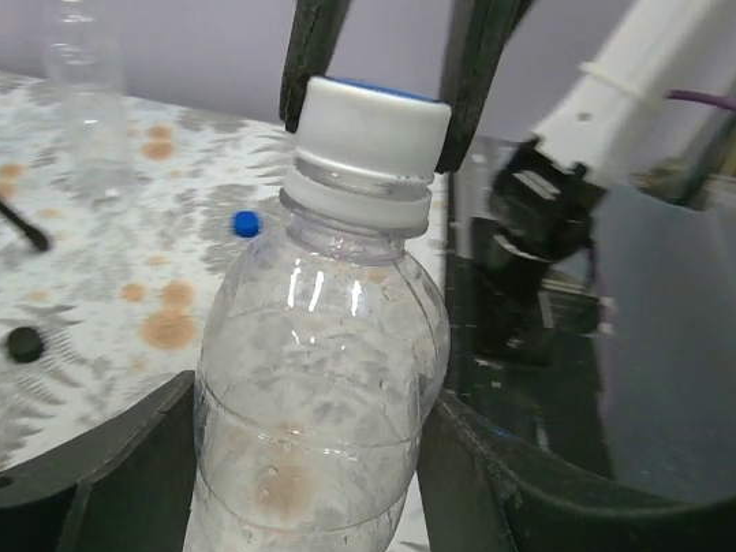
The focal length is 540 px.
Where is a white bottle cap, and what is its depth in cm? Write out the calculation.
Position in the image: (365, 133)
Edges: (296, 139), (433, 171)
Apparent span = √((433 − 296)² + (171 − 139)²) = 141 px
Real span ≈ 2.7 cm
Distance = focal length × real span ÷ apparent span = 540 × 2.7 ÷ 141 = 10.3 cm
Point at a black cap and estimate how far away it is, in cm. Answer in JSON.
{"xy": [25, 343], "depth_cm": 41.7}
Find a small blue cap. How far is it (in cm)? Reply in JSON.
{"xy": [246, 222], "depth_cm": 54.5}
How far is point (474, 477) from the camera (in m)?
0.09
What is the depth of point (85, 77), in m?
0.47
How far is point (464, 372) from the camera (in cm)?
46.8
